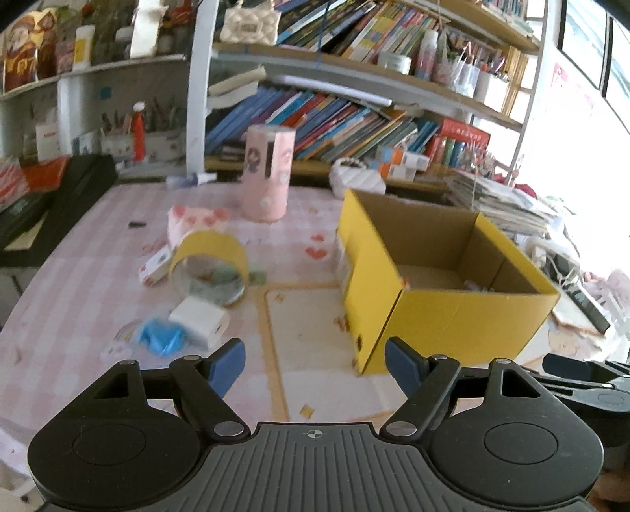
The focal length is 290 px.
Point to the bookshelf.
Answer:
(335, 114)

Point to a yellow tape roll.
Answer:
(209,268)

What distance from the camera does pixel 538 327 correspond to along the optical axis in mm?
297

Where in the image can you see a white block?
[199, 321]

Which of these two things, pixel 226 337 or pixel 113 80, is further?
pixel 113 80

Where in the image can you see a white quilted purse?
[356, 177]

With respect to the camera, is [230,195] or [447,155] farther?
[447,155]

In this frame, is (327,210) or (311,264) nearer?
(311,264)

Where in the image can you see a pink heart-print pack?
(197, 223)

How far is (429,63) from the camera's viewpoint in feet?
1.939

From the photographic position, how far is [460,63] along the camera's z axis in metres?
0.546

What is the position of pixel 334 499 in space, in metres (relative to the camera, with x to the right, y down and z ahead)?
(0.003, 0.040, 0.040)

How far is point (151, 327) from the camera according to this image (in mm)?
258

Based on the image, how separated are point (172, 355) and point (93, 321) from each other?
0.393 feet

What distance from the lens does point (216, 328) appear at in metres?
0.284

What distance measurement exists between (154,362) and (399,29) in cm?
86.6

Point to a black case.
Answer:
[43,209]

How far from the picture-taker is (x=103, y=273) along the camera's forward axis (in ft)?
1.098

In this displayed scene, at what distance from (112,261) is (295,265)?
280 mm

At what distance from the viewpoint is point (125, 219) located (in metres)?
0.455

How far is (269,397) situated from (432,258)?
35.5 centimetres

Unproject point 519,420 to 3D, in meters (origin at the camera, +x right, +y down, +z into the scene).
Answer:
(0.050, 0.037, 0.053)

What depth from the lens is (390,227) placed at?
1.409ft
